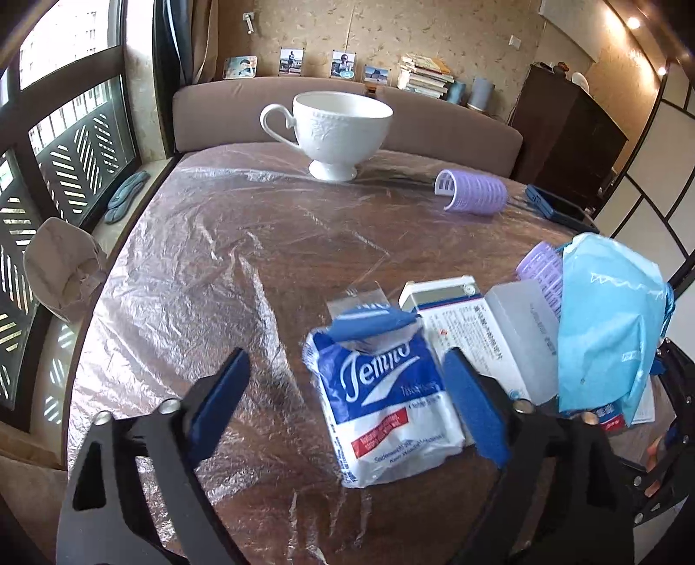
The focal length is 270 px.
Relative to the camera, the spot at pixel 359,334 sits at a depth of 4.2 in.
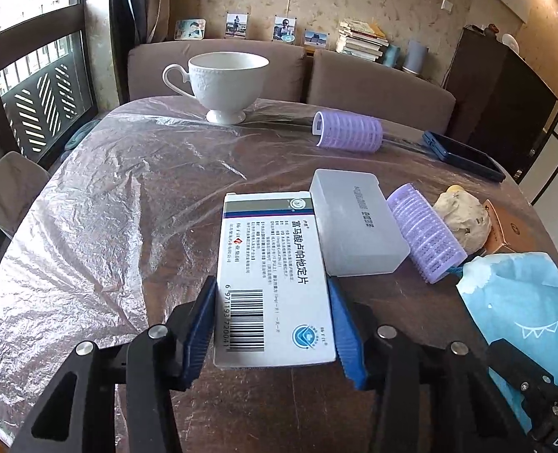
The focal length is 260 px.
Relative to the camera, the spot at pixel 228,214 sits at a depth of 5.2 in.
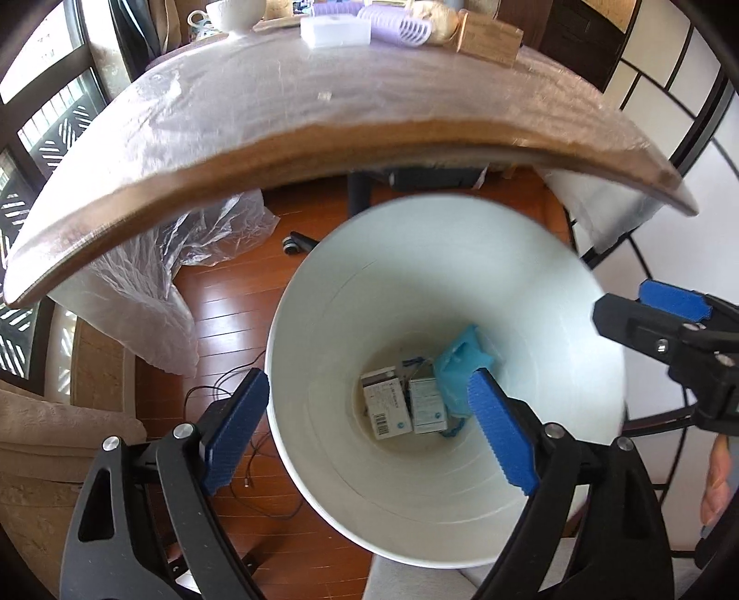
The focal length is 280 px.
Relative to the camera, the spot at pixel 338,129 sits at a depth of 3.9 in.
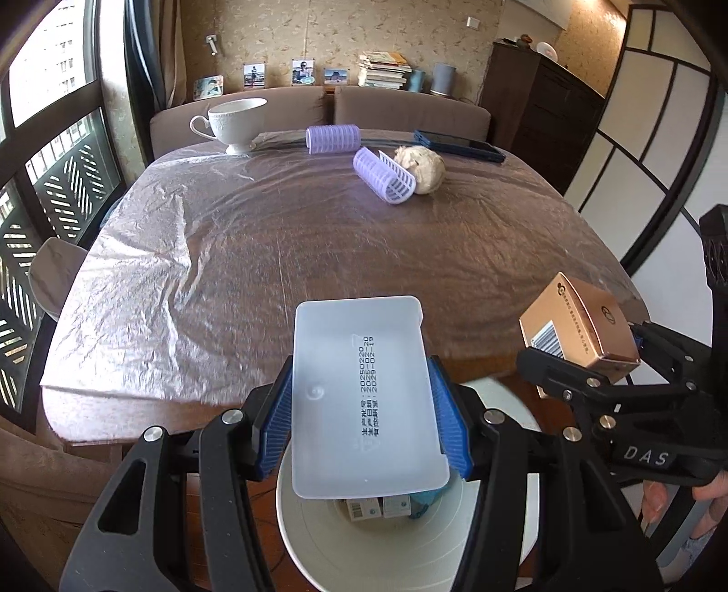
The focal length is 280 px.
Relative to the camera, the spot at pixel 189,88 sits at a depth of 39.0 in.
